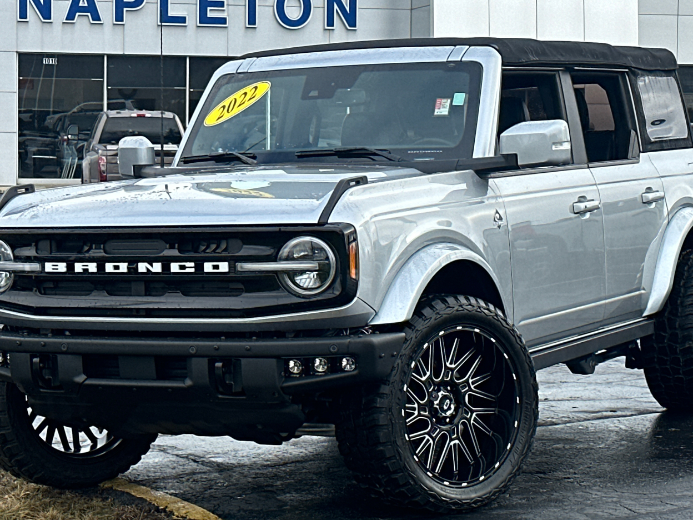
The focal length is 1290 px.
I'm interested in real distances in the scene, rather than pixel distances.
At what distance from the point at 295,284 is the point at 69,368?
2.99 feet

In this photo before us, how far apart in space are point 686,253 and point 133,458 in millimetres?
3267

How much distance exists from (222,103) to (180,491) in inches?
78.9

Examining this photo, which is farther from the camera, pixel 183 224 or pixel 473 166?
pixel 473 166

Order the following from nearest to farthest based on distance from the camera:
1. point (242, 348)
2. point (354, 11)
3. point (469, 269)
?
point (242, 348), point (469, 269), point (354, 11)

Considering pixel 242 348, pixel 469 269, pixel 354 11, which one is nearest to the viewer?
pixel 242 348

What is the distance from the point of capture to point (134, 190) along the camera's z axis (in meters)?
5.17

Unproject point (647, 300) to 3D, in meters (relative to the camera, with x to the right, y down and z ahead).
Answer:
(1.57, 0.21, 6.71)

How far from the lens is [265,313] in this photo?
457 cm

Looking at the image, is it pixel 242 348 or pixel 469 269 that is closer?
pixel 242 348

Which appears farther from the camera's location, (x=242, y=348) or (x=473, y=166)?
(x=473, y=166)

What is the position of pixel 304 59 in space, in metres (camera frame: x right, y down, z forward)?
(-0.21, -1.01, 6.44)

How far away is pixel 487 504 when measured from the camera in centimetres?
513

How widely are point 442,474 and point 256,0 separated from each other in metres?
27.2

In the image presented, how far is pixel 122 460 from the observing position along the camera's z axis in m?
5.77

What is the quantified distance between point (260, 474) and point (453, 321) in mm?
1453

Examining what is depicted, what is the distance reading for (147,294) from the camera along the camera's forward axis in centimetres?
473

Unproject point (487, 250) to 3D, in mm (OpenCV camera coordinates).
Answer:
(589, -41, 5379)

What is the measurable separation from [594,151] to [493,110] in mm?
1158

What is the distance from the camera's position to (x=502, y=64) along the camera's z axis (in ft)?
19.6

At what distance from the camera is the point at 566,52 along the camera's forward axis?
6.49 metres

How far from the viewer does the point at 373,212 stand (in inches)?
187

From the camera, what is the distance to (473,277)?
17.7 ft
